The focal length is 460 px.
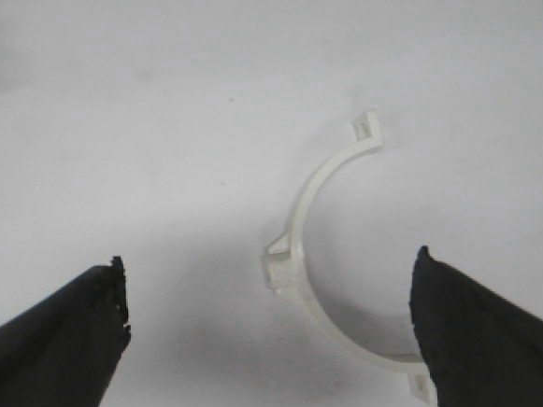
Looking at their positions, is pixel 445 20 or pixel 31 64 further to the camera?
pixel 445 20

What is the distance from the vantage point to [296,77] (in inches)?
10.13

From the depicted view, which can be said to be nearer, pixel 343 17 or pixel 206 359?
pixel 206 359

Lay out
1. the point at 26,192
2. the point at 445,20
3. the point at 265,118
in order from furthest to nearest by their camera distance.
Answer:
the point at 445,20 > the point at 265,118 > the point at 26,192

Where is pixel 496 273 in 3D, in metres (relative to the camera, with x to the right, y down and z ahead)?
(0.126, 0.039, 0.261)

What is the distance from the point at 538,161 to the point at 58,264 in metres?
0.274

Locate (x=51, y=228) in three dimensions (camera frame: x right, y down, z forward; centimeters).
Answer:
(-10.7, 1.2, 22.5)

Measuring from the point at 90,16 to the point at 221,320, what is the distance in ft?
0.571

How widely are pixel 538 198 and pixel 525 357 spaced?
0.763 ft

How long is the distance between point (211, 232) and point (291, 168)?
5.5cm

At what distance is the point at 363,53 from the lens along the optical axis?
267mm

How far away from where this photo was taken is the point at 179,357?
0.227 meters

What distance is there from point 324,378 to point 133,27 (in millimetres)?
210

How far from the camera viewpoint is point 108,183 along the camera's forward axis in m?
0.232

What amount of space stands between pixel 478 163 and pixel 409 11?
10.0 cm

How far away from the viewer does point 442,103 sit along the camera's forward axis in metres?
0.271

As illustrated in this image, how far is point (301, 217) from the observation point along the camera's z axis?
0.758ft

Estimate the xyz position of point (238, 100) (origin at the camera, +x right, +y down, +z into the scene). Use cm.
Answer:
(-1.8, -5.7, 25.0)

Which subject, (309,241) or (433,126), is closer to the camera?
(309,241)

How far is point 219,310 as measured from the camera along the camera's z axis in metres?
0.232

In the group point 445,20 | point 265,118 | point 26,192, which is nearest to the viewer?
point 26,192

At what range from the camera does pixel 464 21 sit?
28.2 cm

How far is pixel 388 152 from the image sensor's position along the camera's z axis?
26.0 cm
